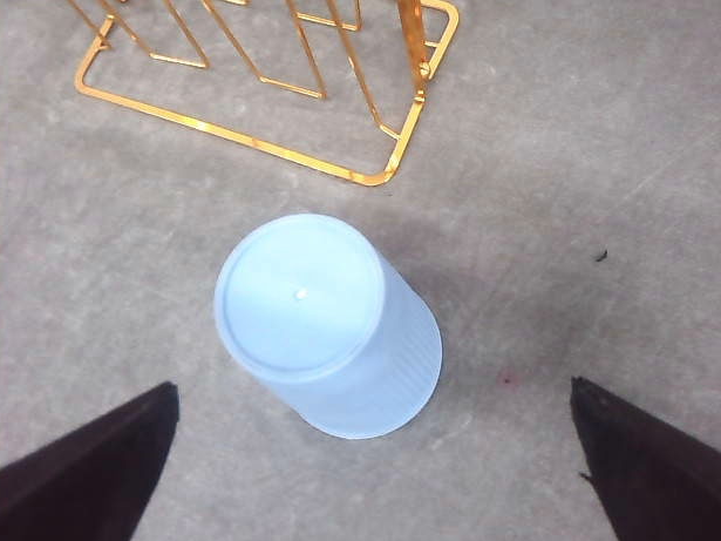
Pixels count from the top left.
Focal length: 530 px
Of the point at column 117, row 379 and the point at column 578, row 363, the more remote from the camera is the point at column 117, row 379.
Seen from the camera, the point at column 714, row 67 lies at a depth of 28.4cm.
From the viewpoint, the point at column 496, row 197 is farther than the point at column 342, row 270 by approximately 11.3cm.
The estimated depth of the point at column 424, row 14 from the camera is 32.8cm.
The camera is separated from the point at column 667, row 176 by 27.0cm.
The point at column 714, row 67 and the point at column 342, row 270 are 25.5cm apart.
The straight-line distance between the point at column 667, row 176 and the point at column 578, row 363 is 10.9cm.
